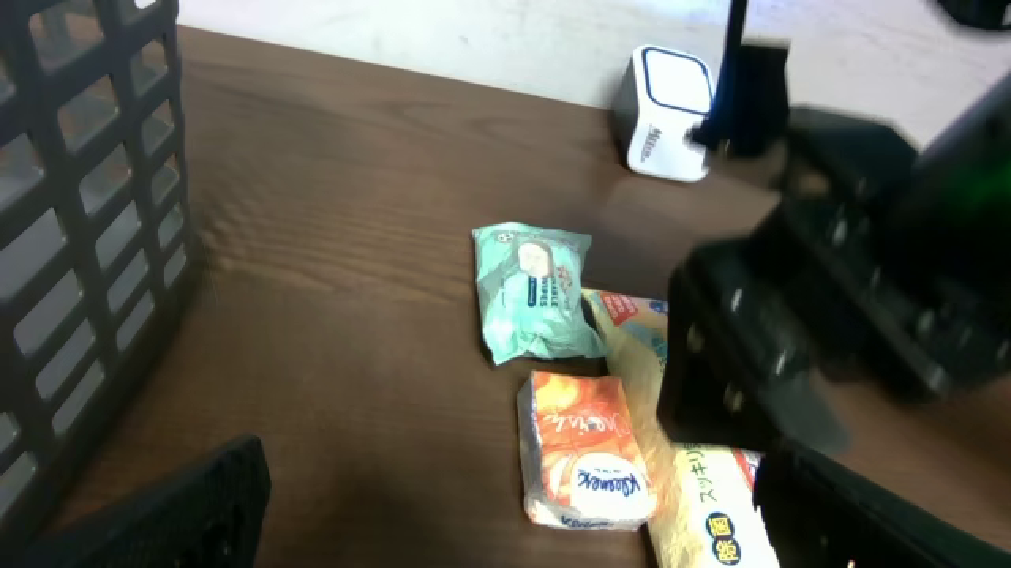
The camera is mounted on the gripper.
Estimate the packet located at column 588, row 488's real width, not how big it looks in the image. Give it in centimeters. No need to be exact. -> Around 6cm
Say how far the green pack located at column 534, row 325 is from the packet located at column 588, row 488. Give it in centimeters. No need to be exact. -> Around 10cm
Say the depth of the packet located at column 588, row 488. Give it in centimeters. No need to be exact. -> Around 23cm
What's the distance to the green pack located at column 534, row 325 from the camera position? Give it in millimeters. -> Around 293mm
